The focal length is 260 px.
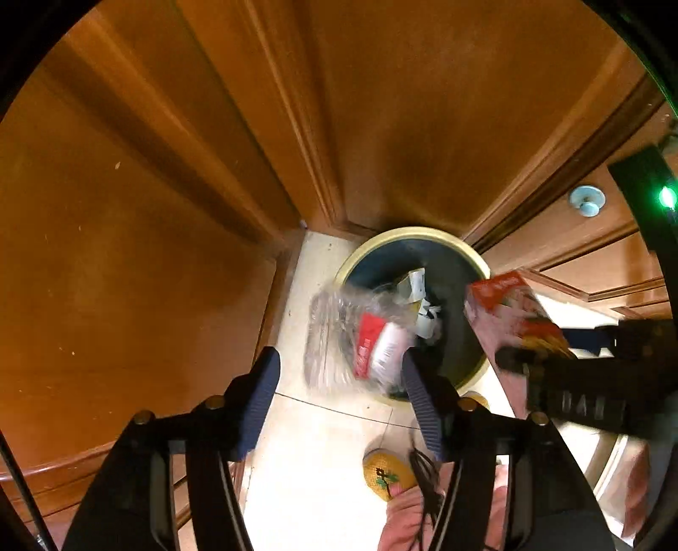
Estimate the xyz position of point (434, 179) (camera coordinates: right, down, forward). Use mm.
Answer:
(101, -111, 242)

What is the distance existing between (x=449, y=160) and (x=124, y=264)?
28.7 cm

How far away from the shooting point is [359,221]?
0.42 metres

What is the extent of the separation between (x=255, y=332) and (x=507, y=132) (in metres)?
0.46

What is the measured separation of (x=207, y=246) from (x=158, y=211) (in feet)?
0.29

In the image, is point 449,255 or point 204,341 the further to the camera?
point 449,255

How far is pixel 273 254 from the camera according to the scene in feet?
1.43

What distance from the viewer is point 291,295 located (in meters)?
0.54

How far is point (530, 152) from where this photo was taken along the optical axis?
0.479ft

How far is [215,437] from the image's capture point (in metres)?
0.06

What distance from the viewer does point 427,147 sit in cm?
20.0

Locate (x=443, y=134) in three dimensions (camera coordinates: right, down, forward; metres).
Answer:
(0.087, -0.125, 0.175)

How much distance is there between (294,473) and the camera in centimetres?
47.6

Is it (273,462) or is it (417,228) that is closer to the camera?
(417,228)

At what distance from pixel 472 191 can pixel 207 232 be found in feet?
0.93

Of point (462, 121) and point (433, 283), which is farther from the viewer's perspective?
point (433, 283)

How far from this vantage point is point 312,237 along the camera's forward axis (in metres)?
0.55

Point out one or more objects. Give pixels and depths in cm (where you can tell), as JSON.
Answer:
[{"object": "bin", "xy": [475, 259], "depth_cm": 30.4}, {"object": "clear plastic tray", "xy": [360, 343]}]
